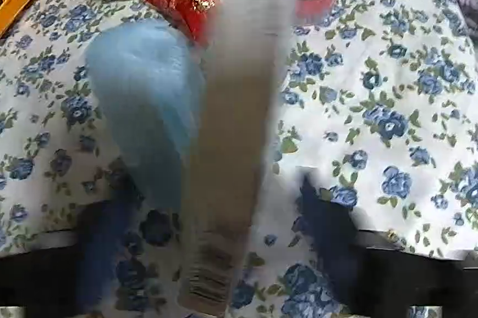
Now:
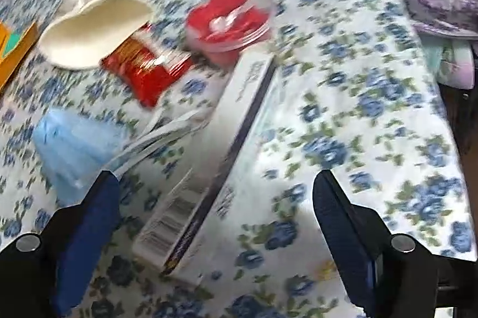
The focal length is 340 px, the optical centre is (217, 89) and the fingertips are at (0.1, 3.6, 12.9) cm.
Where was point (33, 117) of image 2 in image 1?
[55, 46]
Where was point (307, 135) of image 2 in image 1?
[368, 102]
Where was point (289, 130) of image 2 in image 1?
[350, 94]
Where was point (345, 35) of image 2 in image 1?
[405, 10]
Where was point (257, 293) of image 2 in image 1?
[312, 262]
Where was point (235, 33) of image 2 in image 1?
out of view
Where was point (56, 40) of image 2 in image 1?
out of view
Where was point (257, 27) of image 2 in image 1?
out of view
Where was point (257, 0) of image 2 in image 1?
out of view
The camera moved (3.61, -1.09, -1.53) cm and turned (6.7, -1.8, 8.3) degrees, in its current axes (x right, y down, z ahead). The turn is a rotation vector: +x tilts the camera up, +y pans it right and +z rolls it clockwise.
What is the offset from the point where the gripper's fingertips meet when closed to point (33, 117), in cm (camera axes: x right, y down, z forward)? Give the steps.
In image 1: (55, 46)
Lens distortion: too large to triangulate
Depth by eye ≈ 23.6 cm
Right of the camera ≈ -14.3 cm
Down from the camera ≈ 2.2 cm
From the fingertips = (right, down, depth) − fingertips = (-14.3, 2.2, 23.6) − (0.1, 3.6, 12.9) = (-14.4, -1.4, 10.7) cm
Between the fingers? no
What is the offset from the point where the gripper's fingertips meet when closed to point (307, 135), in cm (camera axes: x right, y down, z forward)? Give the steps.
In image 1: (368, 102)
Lens distortion: too large to triangulate
Depth by eye ≈ 17.1 cm
Right of the camera ≈ 4.7 cm
Down from the camera ≈ 2.4 cm
From the fingertips = (right, down, depth) − fingertips = (4.7, 2.4, 17.1) − (0.1, 3.6, 12.9) = (4.6, -1.2, 4.2) cm
Between the fingers? no
